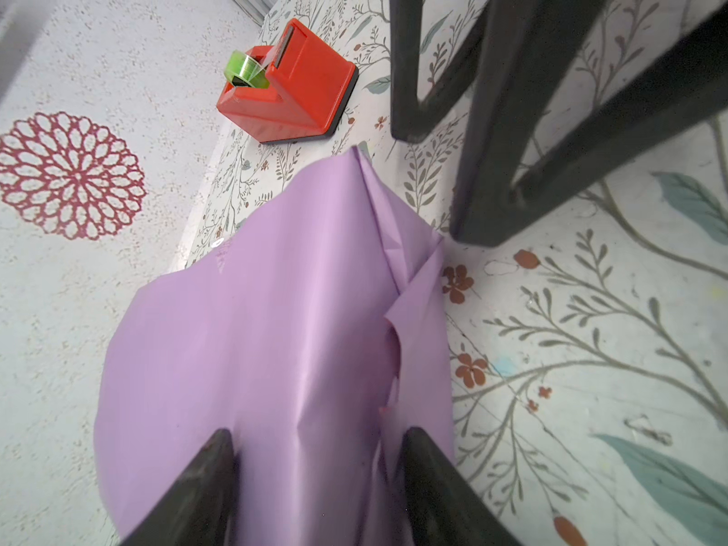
Would you say the spot at pixel column 185, row 29 sits under 400mm away from the camera? Reply YES or NO.
NO

Would you say the spot at pixel column 480, row 179 sits under 200mm away from the camera? Reply YES or NO.
YES

Would you say the spot at pixel column 82, row 263 sits under 200mm away from the camera? Reply YES or NO.
NO

